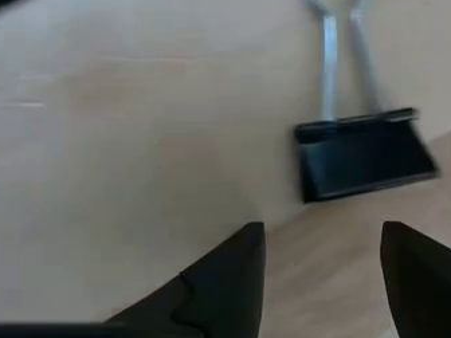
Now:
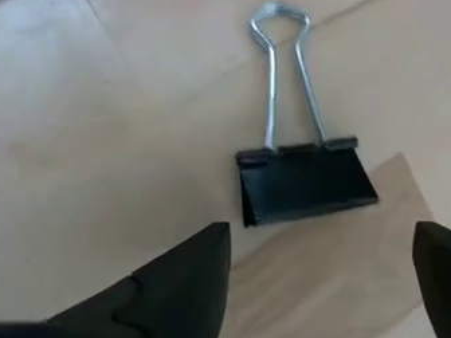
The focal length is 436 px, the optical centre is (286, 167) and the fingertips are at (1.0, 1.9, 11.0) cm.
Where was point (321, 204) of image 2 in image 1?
[377, 180]
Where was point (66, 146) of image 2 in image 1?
[119, 90]
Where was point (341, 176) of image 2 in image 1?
[399, 150]
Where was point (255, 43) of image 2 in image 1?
[310, 8]
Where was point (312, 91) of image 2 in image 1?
[369, 61]
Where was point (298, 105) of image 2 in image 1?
[355, 74]
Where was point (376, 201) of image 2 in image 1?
[430, 176]
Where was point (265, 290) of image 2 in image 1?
[308, 253]
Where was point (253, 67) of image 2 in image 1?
[309, 32]
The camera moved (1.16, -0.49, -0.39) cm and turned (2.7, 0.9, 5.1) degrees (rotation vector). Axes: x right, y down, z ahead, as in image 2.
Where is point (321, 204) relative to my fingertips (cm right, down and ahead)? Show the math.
Match in image 1: (377, 180)
Lens distortion: small
With the camera's turn undone = (377, 180) rotated by (-2.7, -0.9, -5.1) degrees = (372, 193)
Disparity in x = 372 − 321 = 51 px
Pixels from centre = 372 − 286 = 86 px
Depth = (focal length × move right − pixels from centre × move ahead) / disparity = (436 × 1.16 − 86 × (-0.39)) / 51 = (505.76 − (-33.54)) / 51 = 539.3 / 51 = 10.6 cm
Right of the camera = (x − centre x) × depth / focal length = (321 − 286) × 10.6 / 436 = 0.9 cm
Down from the camera = (y − centre y) × depth / focal length = (204 − 167) × 10.6 / 436 = 0.9 cm
Offset = (right, down, depth) − fingertips = (0.9, 0.9, 10.6) − (1.0, 1.9, 11.0) = (-0.1, -1.0, -0.4) cm
Would the fingertips close on that exact spot? maybe
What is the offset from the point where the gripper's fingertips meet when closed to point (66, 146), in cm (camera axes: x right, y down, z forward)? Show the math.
Match in image 1: (119, 90)
Lens distortion: small
With the camera's turn undone = (119, 90) rotated by (-2.7, -0.9, -5.1) degrees = (107, 126)
Disparity in x = 107 − 66 = 41 px
Pixels from centre = 107 − 286 = -179 px
Depth = (focal length × move right − pixels from centre × move ahead) / disparity = (436 × 1.16 − (-179) × (-0.39)) / 41 = (505.76 − 69.81) / 41 = 435.95 / 41 = 10.6 cm
Right of the camera = (x − centre x) × depth / focal length = (66 − 286) × 10.6 / 436 = -5.3 cm
Down from the camera = (y − centre y) × depth / focal length = (146 − 167) × 10.6 / 436 = -0.5 cm
Offset = (right, down, depth) − fingertips = (-5.3, -0.5, 10.6) − (1.0, 1.9, 11.0) = (-6.3, -2.4, -0.4) cm
Would the fingertips close on that exact spot? no
